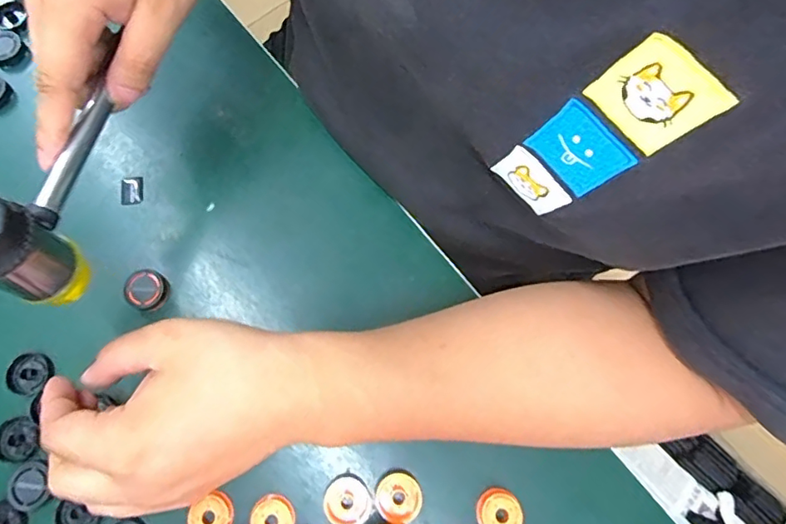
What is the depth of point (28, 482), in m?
0.307
